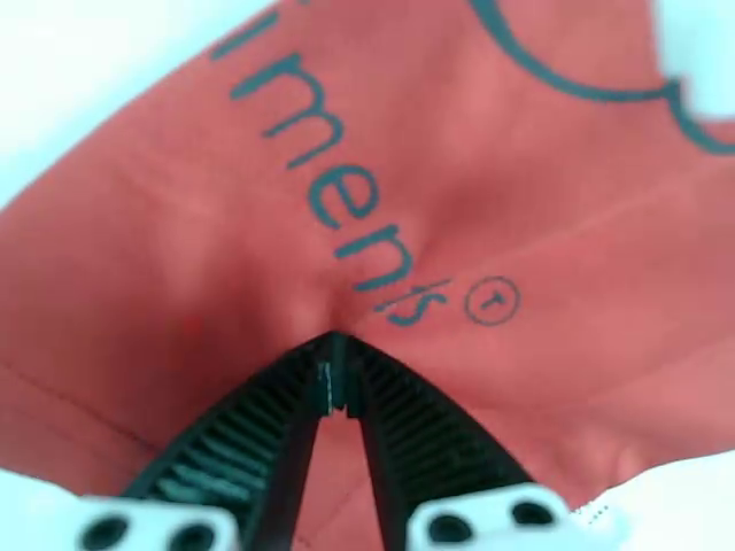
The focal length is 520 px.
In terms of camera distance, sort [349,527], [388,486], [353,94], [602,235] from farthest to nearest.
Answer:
1. [349,527]
2. [602,235]
3. [353,94]
4. [388,486]

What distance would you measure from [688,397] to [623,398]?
0.058ft

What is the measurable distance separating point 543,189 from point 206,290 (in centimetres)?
8.4

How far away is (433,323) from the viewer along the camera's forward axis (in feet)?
0.461

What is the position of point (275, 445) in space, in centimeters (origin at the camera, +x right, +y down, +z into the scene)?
(-1.6, 3.0, 9.2)

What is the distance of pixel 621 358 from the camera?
150mm

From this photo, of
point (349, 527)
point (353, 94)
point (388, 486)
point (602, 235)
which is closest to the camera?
point (388, 486)

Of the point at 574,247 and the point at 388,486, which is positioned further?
the point at 574,247

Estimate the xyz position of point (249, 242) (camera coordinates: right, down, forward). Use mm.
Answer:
(-27, -8, 120)

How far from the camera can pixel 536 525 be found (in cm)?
7.7

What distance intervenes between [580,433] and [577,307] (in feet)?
0.143

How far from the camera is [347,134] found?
11.1 cm

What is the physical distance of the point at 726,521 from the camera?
0.174 m

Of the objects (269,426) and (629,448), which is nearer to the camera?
(269,426)

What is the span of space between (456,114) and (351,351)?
0.059 m

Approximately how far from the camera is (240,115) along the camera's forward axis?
106mm

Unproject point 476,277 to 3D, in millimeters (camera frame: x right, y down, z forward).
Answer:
(29, 0, 135)

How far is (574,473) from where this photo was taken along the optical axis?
0.161 metres

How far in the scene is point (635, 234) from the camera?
13.3cm

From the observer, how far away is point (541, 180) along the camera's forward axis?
4.86 inches

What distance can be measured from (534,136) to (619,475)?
10.9cm

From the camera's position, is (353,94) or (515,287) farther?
(515,287)

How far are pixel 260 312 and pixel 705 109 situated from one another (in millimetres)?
115
